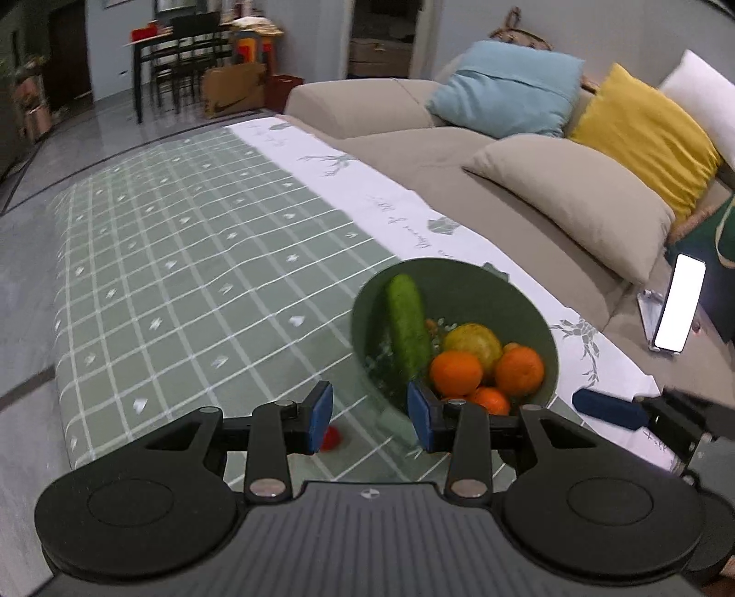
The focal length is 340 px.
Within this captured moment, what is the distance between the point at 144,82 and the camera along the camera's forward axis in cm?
258.0

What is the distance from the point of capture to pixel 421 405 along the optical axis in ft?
0.39

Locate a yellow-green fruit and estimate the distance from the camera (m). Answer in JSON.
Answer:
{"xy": [473, 342], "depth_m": 0.306}

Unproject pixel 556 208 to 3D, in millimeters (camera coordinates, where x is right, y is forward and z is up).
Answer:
(342, 540, 178)

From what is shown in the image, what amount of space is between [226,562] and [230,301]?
0.38 m

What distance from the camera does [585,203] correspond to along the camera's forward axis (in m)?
0.51

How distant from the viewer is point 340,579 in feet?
0.12

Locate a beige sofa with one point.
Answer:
(460, 152)

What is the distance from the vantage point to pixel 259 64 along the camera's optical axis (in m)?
1.91

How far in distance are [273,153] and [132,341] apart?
1.685ft

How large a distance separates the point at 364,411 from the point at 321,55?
8.102ft

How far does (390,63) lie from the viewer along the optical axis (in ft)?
9.39

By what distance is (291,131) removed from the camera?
77.9cm

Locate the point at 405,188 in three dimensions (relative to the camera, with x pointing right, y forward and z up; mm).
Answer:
(67, 612, 222)

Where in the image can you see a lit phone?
(680, 303)

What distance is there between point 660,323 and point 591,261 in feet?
0.61

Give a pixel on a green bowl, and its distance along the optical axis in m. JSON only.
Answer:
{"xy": [464, 285], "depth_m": 0.357}

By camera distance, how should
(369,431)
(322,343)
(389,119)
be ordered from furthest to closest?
(389,119) > (322,343) > (369,431)

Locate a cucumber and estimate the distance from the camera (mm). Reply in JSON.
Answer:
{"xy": [407, 326], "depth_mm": 305}

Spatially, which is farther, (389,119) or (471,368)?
(389,119)

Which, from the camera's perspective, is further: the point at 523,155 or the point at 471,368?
the point at 523,155

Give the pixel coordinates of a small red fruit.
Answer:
[331, 439]

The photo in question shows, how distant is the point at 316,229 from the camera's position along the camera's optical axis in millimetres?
492
